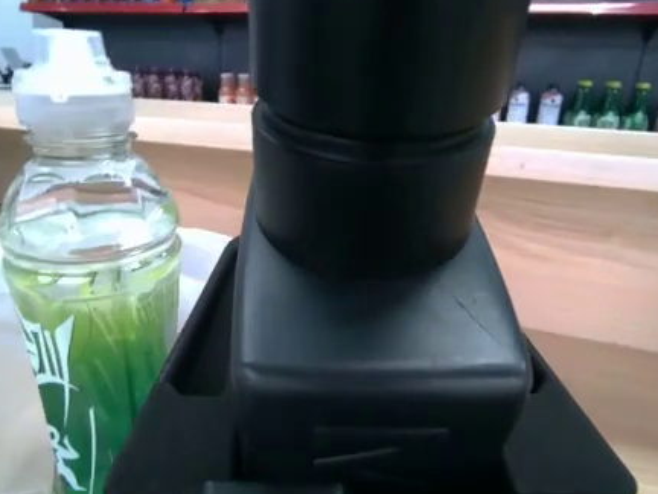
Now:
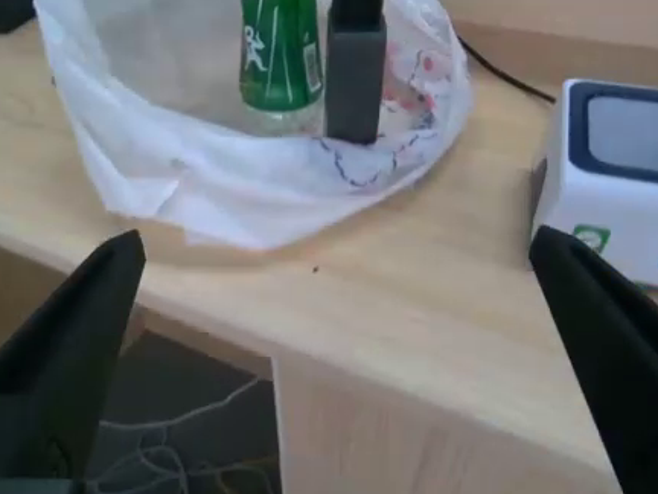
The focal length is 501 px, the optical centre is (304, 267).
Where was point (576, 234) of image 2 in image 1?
out of view
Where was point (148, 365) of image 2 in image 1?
out of view
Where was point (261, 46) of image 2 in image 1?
[73, 455]
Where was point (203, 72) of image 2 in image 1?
[4, 454]
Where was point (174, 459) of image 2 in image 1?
out of view
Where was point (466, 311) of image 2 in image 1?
out of view
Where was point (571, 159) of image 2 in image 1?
out of view
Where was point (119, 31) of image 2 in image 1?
out of view
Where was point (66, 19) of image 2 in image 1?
out of view
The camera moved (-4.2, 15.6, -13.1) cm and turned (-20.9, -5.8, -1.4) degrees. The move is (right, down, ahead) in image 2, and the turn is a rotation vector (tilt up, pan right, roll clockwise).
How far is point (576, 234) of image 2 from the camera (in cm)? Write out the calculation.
In image 1: out of view, so can't triangulate
Depth by eye ~ 26.7 cm
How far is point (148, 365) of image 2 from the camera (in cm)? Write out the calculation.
In image 1: out of view, so can't triangulate
Depth by eye ~ 132.8 cm
